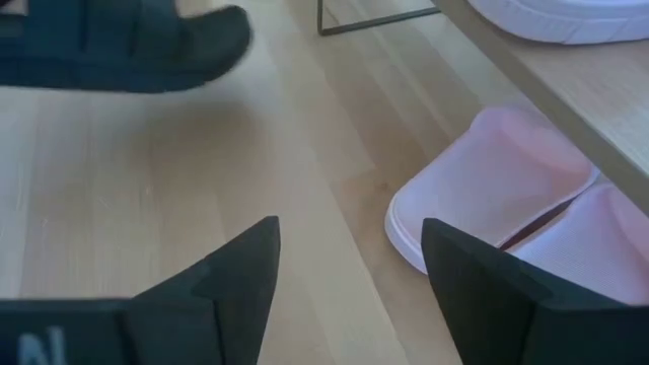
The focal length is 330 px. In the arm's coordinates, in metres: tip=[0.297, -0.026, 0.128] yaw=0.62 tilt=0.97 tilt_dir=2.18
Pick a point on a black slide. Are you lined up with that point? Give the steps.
Black slide: at (86, 45)
Where the gripper would land, going straight down: (336, 326)
Error right in the image ≈ -0.166 m
Error up in the image ≈ 0.147 m
Image right, in the arm's axes = (cos(yaw), sin(yaw)) = (cos(0.62), sin(0.62)) = (0.814, 0.581)
Image up, in the arm's axes = (-sin(yaw), cos(yaw)) = (-0.581, 0.814)
Move = error right * image right + error up * image up = -0.166 * (0.814, 0.581) + 0.147 * (-0.581, 0.814) = (-0.221, 0.023) m
New position = tip + move = (0.297, -0.026) + (-0.221, 0.023) = (0.076, -0.003) m
Length of the move = sqrt((-0.221)^2 + 0.023^2) = 0.222 m
Lined up (within 0.02 m)? 0.222 >= 0.02, so no
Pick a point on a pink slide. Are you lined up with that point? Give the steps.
Pink slide: at (512, 170)
Where the gripper would land, going straight down: (336, 326)
Error right in the image ≈ 0.153 m
Error up in the image ≈ 0.118 m
Image right, in the arm's axes = (cos(yaw), sin(yaw)) = (cos(0.62), sin(0.62)) = (0.814, 0.581)
Image up, in the arm's axes = (-sin(yaw), cos(yaw)) = (-0.581, 0.814)
Move = error right * image right + error up * image up = 0.153 * (0.814, 0.581) + 0.118 * (-0.581, 0.814) = (0.056, 0.185) m
New position = tip + move = (0.297, -0.026) + (0.056, 0.185) = (0.353, 0.159) m
Length of the move = sqrt(0.056^2 + 0.185^2) = 0.193 m
Lined up (within 0.02 m)? 0.193 >= 0.02, so no
